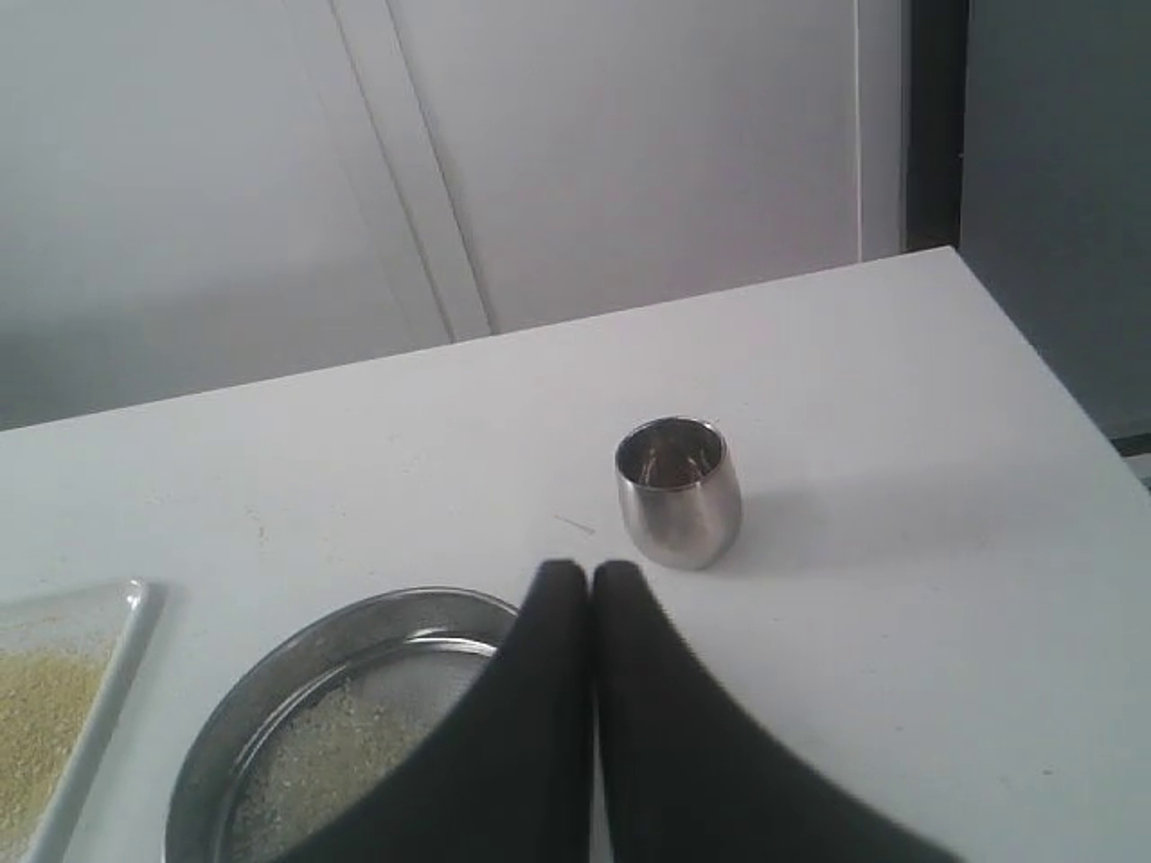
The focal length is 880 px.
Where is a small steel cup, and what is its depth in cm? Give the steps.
Pixel: (680, 502)
Endpoints: (660, 419), (698, 569)
Size in pixels = sqrt((698 - 660)**2 + (569 - 419)**2) = 155 px
Physical size ~ 9.5 cm
Depth = focal length * physical size / size in pixels = 880 * 9.5 / 155 = 53.9 cm
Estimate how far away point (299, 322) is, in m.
1.28
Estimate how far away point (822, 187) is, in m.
1.17
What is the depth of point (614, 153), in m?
1.13
